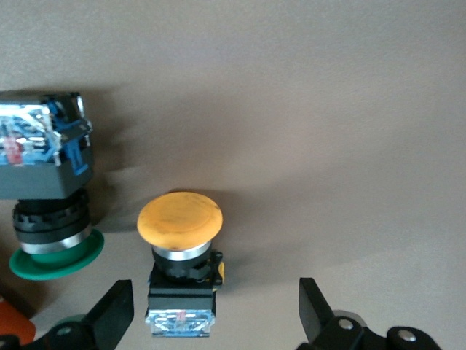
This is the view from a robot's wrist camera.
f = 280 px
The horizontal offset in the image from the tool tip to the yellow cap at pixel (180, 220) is 1.4 centimeters left.
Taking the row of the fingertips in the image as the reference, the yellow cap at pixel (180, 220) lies above it.
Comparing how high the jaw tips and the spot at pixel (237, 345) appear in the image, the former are higher.
